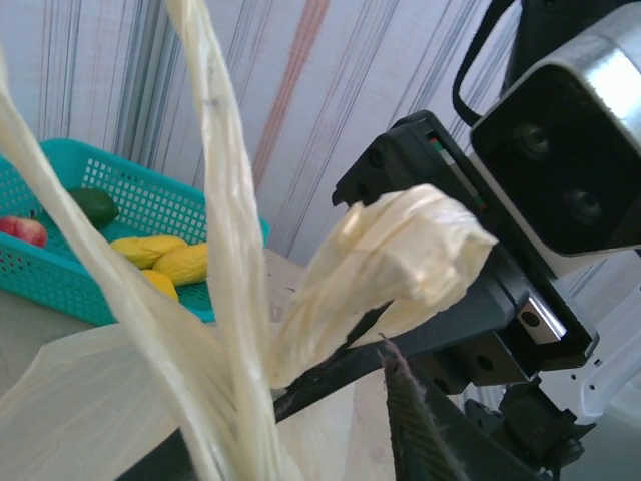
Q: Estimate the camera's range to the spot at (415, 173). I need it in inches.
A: 4.9 inches
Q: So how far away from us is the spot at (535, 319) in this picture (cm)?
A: 12.9 centimetres
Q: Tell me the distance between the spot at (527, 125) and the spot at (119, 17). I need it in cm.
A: 73.1 centimetres
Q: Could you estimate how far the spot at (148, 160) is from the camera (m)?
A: 0.805 metres
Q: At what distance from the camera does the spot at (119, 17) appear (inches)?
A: 24.6 inches
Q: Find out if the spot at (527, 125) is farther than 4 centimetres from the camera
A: yes
